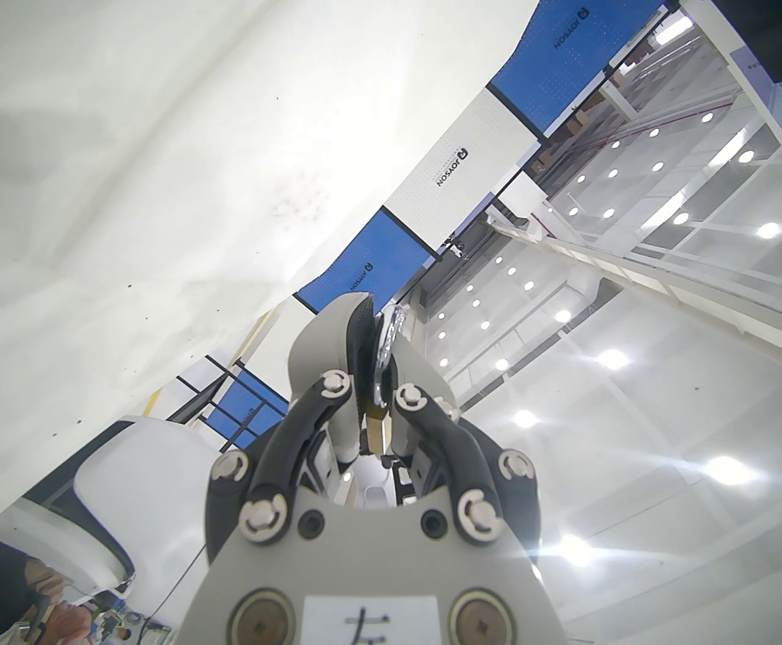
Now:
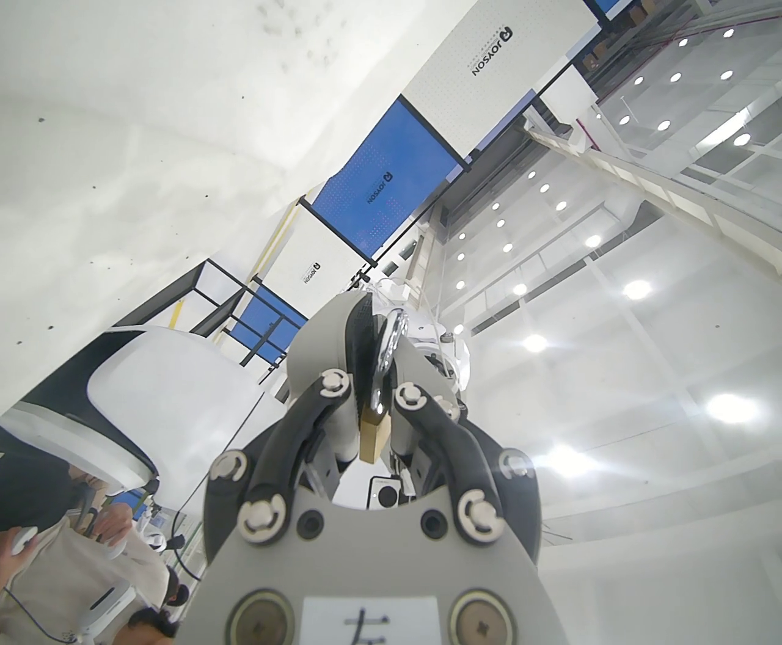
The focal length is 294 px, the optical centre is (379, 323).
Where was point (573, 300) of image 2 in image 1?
[554, 372]
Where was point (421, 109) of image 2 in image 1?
[398, 214]
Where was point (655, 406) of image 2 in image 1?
[654, 477]
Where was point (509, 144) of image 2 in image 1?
[476, 236]
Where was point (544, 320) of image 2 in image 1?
[530, 395]
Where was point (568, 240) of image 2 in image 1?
[540, 316]
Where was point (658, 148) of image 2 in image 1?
[607, 232]
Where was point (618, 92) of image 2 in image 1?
[564, 189]
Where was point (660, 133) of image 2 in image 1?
[607, 220]
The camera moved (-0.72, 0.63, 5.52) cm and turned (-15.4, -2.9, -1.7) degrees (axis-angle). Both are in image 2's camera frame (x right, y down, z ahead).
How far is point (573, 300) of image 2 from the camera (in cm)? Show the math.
Same point in image 1: (554, 372)
Lens distortion: small
Corrected for the turn = (554, 372) rotated by (15.4, 2.9, 1.7) degrees = (572, 298)
Disparity in y = 298 - 300 = -2 px, too small to triangulate
Depth by eye ≈ 872.0 cm
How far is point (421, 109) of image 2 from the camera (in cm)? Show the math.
Same point in image 1: (398, 214)
Lens distortion: small
Corrected for the turn = (398, 214) rotated by (15.4, 2.9, 1.7) degrees = (422, 111)
Disparity in y = 111 - 109 = 2 px, too small to triangulate
Depth by eye ≈ 258.4 cm
